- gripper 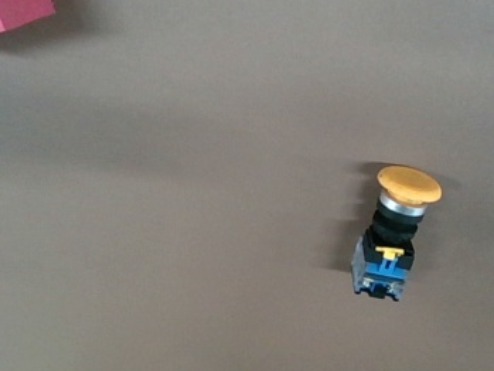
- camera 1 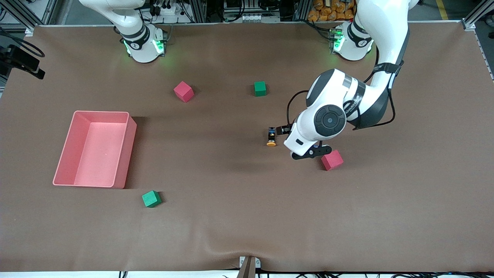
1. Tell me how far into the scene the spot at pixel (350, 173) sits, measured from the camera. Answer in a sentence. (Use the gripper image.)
Its depth is about 34.1 centimetres.
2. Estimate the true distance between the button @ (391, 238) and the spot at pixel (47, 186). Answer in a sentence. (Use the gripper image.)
I'd say 22.1 centimetres.
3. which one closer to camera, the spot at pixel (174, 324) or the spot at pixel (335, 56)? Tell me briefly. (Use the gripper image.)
The spot at pixel (335, 56), by the look of it.
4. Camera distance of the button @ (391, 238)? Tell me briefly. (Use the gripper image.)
32.2 centimetres or so.
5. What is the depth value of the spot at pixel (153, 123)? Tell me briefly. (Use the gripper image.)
Close to 34.1 centimetres.
